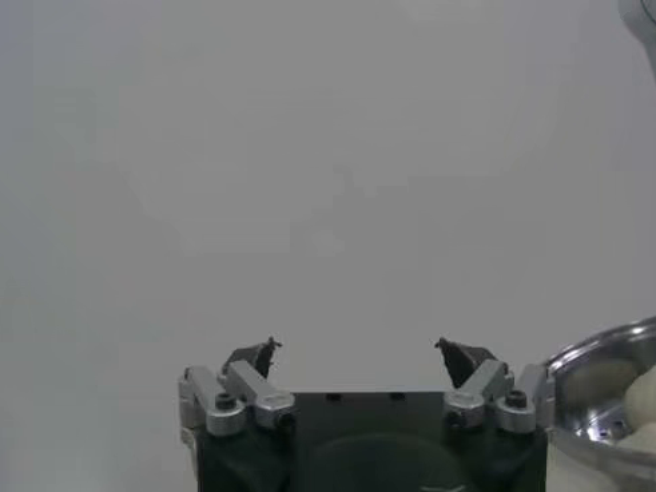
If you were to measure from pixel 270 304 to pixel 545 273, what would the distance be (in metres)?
0.393

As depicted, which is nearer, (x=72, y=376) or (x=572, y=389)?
(x=572, y=389)

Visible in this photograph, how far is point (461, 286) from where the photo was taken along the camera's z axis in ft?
2.031

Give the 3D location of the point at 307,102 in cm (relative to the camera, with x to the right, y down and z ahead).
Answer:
(-2.9, -20.6, 63.2)

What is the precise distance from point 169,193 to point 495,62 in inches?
19.89

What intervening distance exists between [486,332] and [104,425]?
0.583 meters

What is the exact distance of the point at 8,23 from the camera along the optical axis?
652 mm

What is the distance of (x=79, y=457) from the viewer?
2.189 feet

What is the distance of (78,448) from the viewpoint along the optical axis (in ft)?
2.187

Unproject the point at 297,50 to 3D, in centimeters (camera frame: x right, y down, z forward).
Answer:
(-4.4, -28.2, 63.4)

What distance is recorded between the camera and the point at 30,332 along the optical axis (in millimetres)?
665

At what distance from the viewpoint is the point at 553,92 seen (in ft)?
2.009

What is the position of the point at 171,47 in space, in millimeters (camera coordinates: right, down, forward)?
(-228, -288, 641)

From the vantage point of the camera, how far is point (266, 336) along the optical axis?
64.1 cm

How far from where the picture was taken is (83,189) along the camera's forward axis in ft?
2.141

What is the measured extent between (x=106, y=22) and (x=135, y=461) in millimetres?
654

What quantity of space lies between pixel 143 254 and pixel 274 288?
0.658ft

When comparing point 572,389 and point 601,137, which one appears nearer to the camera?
point 572,389

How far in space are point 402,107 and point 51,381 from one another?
2.177 feet

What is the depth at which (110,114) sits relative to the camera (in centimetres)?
64.8
